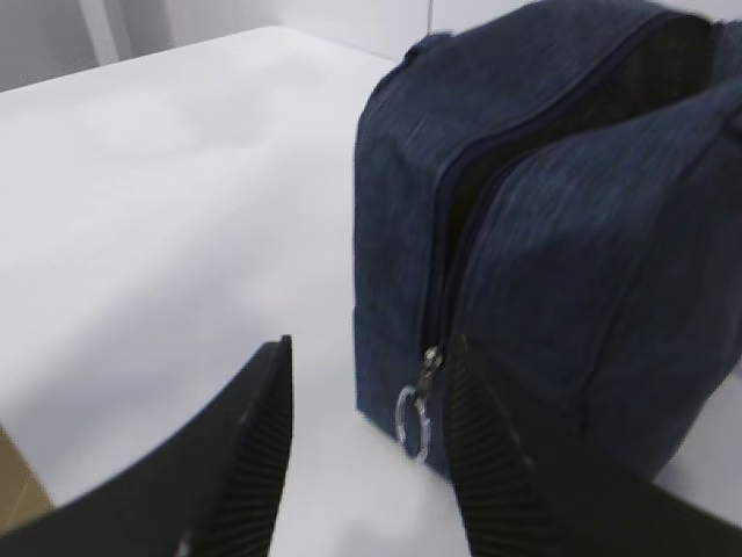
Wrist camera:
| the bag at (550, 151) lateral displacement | right: 61 millimetres |
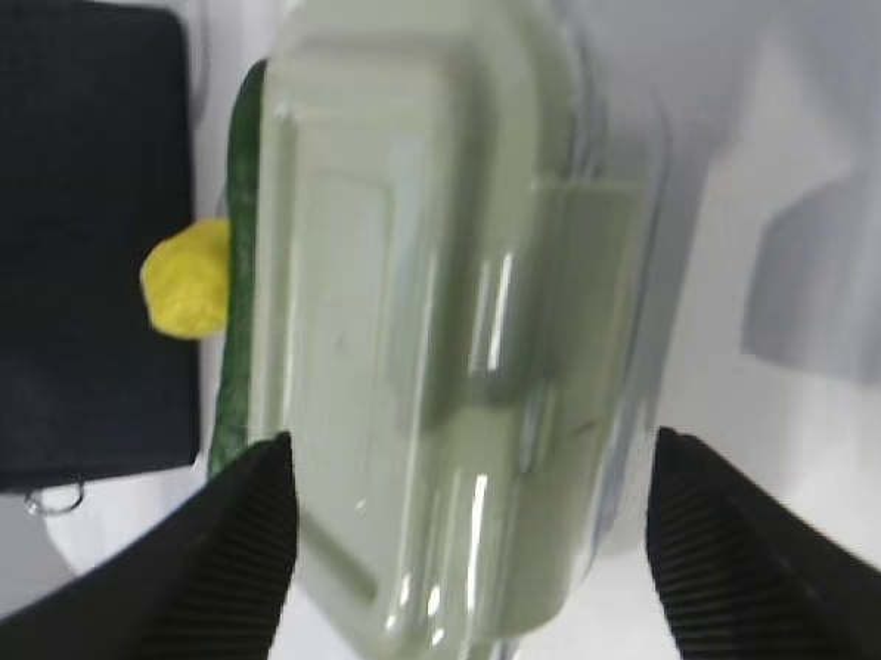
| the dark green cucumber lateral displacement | left: 75 millimetres |
